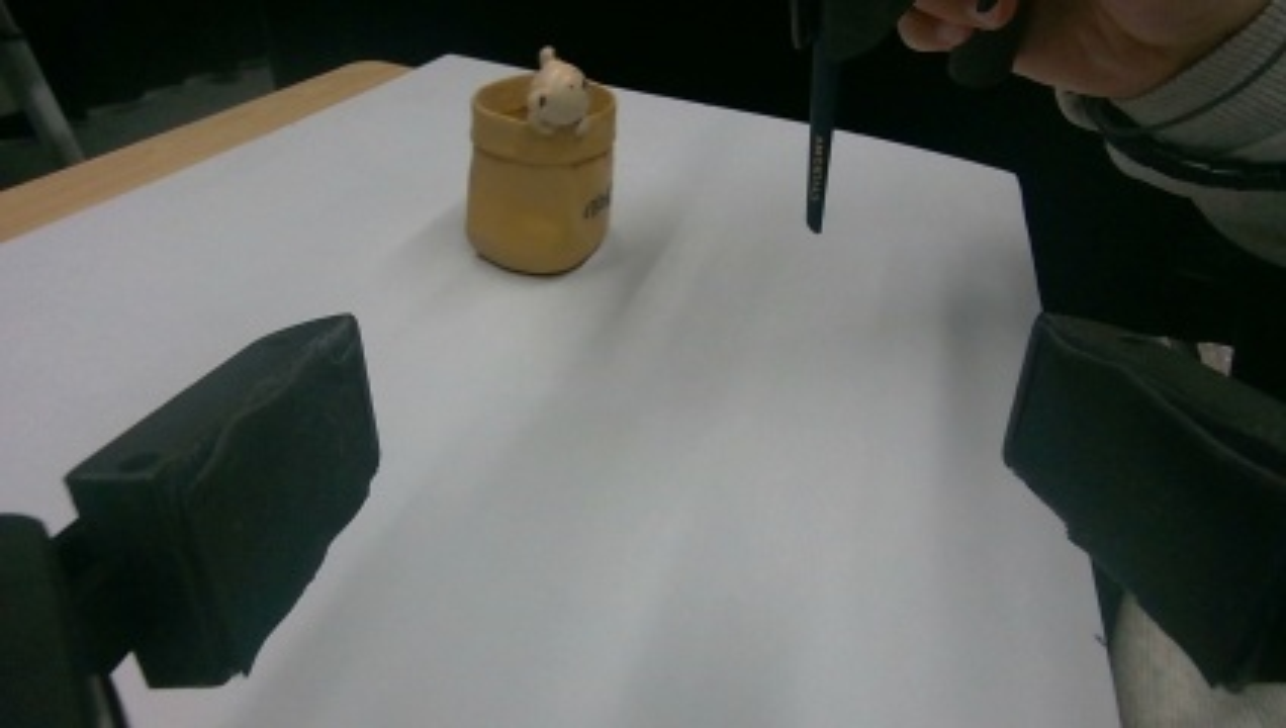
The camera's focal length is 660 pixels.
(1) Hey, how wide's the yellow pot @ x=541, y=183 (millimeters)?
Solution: 70 millimeters
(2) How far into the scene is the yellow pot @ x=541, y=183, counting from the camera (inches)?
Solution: 12.3 inches
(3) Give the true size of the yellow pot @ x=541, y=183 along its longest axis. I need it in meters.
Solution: 0.104 meters
